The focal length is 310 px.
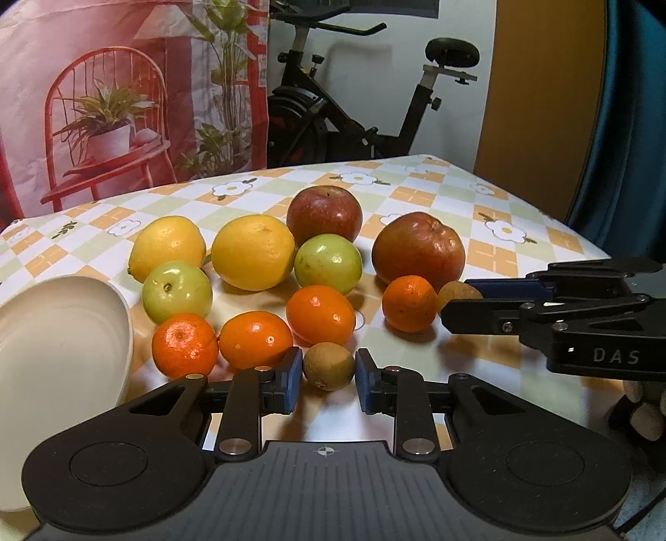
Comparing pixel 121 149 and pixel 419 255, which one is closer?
pixel 419 255

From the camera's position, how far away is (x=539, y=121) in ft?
1.93

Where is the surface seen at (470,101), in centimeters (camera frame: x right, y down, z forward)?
(62.7, -78.2, 108.3)

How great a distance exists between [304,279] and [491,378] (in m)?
0.14

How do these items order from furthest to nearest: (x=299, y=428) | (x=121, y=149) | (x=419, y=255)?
(x=121, y=149) > (x=419, y=255) > (x=299, y=428)

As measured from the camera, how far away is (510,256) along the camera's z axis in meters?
0.28

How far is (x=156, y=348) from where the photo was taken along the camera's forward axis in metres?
0.15

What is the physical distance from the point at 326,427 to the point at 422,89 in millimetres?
1164

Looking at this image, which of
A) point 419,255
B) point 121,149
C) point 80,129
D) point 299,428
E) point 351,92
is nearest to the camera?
point 299,428

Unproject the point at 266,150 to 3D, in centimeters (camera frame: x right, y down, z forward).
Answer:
(-26.7, -58.4, 128.0)

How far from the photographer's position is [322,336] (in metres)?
0.18

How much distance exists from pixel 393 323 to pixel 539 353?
0.12 meters

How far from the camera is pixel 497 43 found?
1.750 ft

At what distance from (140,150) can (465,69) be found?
1.26 m

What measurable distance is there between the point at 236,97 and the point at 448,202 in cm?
99.4

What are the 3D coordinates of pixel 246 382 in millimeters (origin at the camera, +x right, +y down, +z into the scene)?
(-26, 33, 96)

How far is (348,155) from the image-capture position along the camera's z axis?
122.4cm

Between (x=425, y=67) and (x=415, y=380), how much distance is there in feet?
3.85

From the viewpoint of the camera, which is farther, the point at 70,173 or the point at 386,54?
the point at 386,54

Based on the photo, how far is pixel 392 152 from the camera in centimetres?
111.8

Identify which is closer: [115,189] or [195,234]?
[195,234]

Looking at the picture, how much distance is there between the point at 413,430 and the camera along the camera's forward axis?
0.07m

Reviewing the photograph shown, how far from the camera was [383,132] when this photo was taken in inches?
52.71
